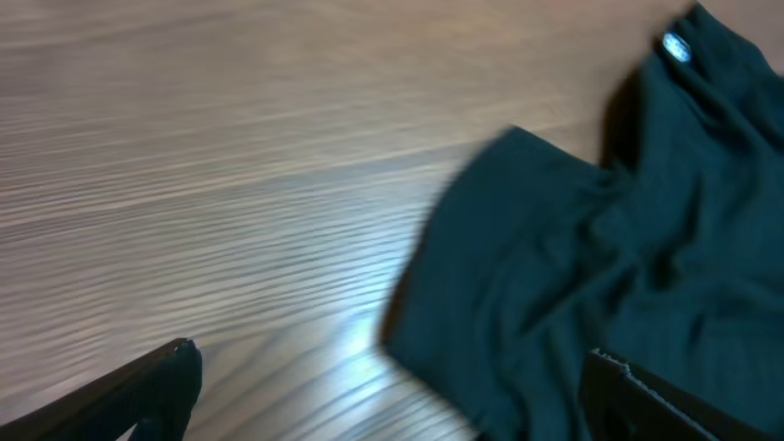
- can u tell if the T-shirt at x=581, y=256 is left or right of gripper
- right
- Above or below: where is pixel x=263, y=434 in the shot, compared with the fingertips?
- below
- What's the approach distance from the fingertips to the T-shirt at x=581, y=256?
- 15.7 cm
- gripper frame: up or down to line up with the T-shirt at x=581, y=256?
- down
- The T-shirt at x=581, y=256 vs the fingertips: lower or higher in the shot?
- higher
